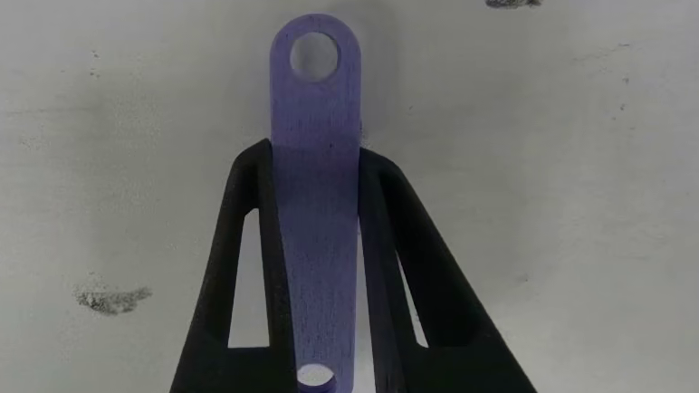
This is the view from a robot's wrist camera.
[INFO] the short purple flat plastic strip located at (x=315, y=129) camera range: 12 cm
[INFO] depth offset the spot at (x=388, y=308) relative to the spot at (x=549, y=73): -5 cm
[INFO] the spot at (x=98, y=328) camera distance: 14 cm
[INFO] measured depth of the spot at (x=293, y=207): 12 cm
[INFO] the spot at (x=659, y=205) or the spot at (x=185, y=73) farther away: The spot at (x=659, y=205)
